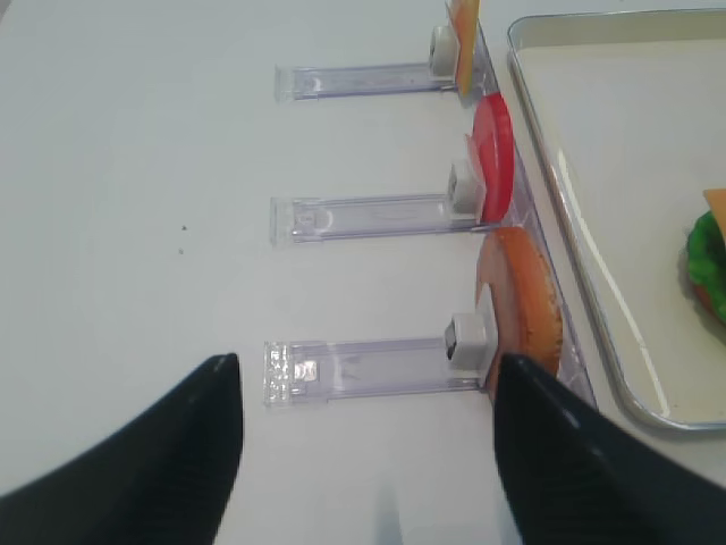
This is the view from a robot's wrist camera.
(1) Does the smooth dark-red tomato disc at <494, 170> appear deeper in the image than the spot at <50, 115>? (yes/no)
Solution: no
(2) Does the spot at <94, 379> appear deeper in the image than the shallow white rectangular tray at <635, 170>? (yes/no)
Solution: no
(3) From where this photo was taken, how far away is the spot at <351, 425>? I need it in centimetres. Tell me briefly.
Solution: The spot at <351, 425> is at a depth of 31.4 centimetres.
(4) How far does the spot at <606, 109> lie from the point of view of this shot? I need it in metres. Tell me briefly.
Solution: The range from the camera to the spot at <606, 109> is 0.456 metres.
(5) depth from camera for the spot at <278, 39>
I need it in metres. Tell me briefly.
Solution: The distance from the camera to the spot at <278, 39> is 0.519 metres.
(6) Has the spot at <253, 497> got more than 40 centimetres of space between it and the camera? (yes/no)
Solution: no
